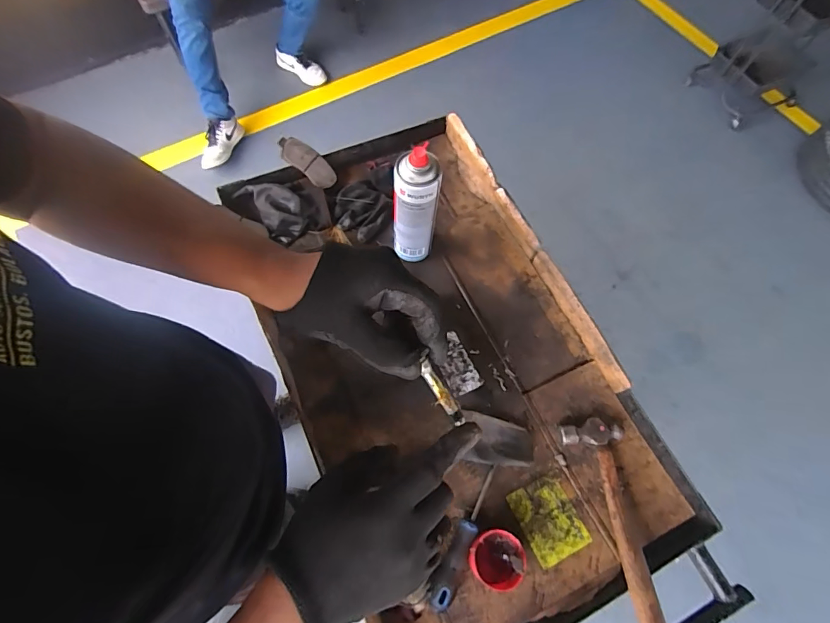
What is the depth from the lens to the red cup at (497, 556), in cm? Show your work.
Edges: (497, 528), (497, 591)
Physical size across the line of sight ≈ 8.1 cm
Size in pixels = 591 - 528 = 63 px
Focal length ≈ 420 px
Distance from the camera = focal length · physical size / size in pixels = 420 · 8.1 / 63 = 54.0 cm
